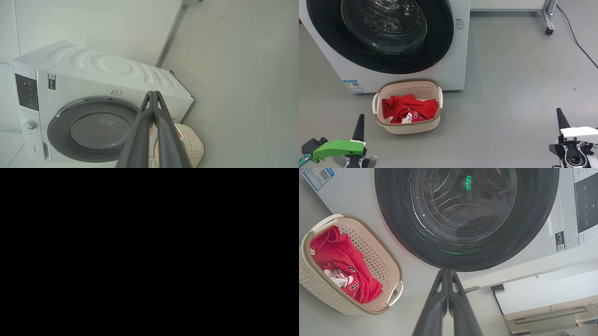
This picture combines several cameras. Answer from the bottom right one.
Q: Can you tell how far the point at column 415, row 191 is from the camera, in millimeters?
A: 437 mm.
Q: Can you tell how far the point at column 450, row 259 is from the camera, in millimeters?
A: 477 mm.
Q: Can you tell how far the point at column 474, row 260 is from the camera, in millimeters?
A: 451 mm.
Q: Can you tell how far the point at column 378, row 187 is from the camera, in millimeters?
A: 400 mm.
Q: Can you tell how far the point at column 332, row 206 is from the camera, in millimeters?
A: 470 mm.
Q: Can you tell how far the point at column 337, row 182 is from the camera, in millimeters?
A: 436 mm.
